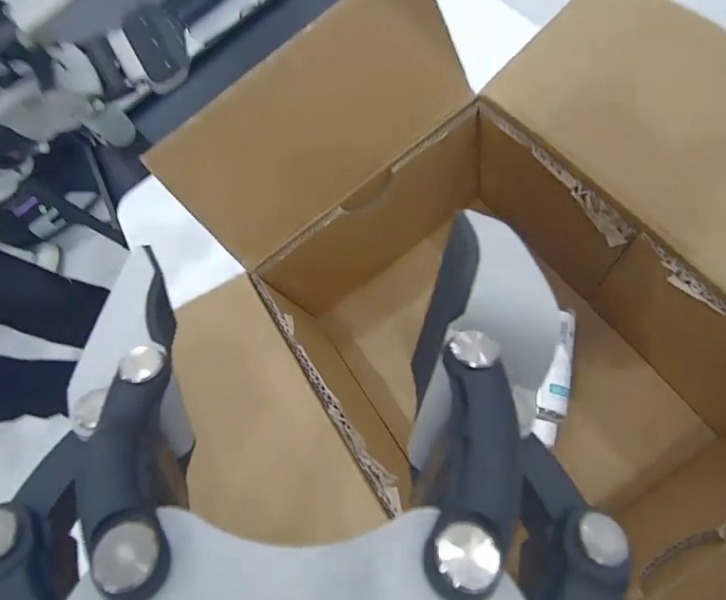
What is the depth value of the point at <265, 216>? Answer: Around 33.0 centimeters.
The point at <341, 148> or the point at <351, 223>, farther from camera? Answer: The point at <351, 223>.
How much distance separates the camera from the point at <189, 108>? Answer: Around 92.7 centimeters.
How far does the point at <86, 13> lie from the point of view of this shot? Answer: Around 62.4 centimeters.
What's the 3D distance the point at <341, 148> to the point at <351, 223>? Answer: Around 6.9 centimeters.
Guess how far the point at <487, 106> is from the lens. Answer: Around 34.5 centimeters.
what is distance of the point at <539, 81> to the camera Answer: Around 32.6 centimeters.
